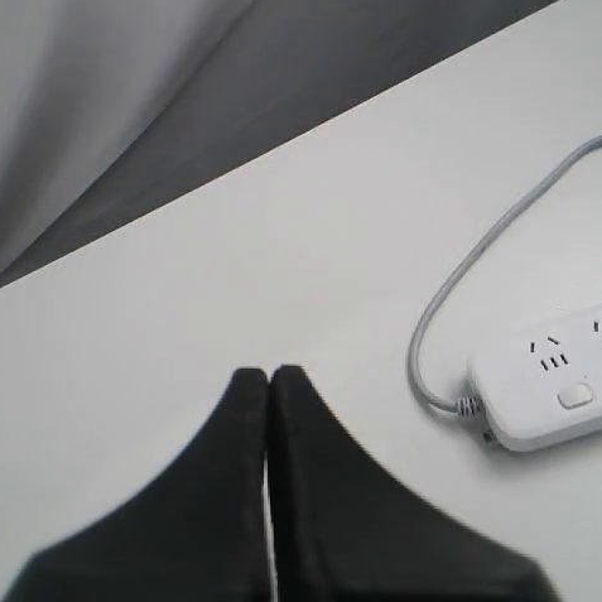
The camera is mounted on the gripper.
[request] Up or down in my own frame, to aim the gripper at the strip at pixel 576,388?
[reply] down
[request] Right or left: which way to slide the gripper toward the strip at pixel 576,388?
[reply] right
